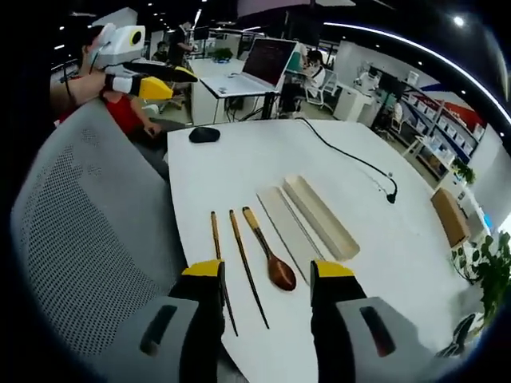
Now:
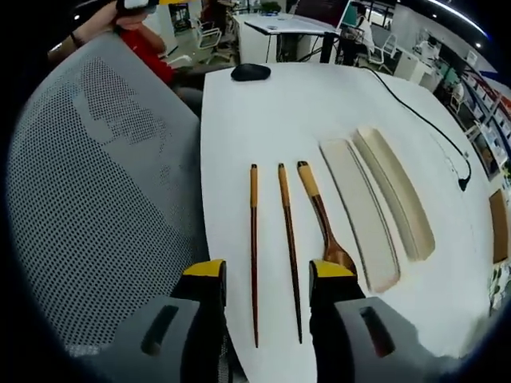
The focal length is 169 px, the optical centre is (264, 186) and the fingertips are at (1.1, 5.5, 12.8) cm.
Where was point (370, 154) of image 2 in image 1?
[295, 195]
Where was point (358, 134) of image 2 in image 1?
[286, 182]
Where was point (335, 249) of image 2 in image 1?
[276, 261]
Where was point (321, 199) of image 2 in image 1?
[260, 230]
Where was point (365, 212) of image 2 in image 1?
[294, 235]
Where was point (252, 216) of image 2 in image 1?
[216, 245]
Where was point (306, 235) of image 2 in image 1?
[254, 255]
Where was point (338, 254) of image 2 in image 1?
[277, 264]
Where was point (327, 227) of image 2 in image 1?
[267, 247]
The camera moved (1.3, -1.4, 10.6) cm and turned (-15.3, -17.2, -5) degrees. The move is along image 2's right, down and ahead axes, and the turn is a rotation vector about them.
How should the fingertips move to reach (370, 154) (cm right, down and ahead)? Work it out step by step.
In image 1: (295, 195)
Lens distortion: too large to triangulate
Depth by eye ≈ 22.8 cm
Right of the camera ≈ 17.0 cm
Down from the camera ≈ -5.2 cm
Offset = (right, down, depth) - fingertips = (17.0, -5.2, 22.8) - (1.1, 5.5, 12.8) = (15.9, -10.7, 10.0) cm
Would closing now pinch that exact spot? no
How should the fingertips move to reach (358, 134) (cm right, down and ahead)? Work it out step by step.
In image 1: (286, 182)
Lens distortion: too large to triangulate
Depth by eye ≈ 24.6 cm
Right of the camera ≈ 16.1 cm
Down from the camera ≈ -8.9 cm
Offset = (right, down, depth) - fingertips = (16.1, -8.9, 24.6) - (1.1, 5.5, 12.8) = (15.0, -14.4, 11.8) cm
Would closing now pinch that exact spot? no
